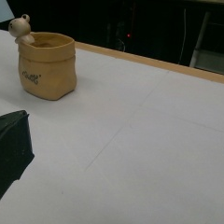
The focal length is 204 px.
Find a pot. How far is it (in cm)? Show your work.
Pixel: (46, 64)
Edges: (18, 67), (73, 65)
Apparent size = √((73 − 18)² + (67 − 65)²) = 55 px
Physical size ≈ 7.6 cm
Distance = focal length × physical size / apparent size = 204 × 7.6 / 55 = 28.2 cm
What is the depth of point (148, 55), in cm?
181.7
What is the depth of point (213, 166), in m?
0.202
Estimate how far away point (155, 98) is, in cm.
30.9
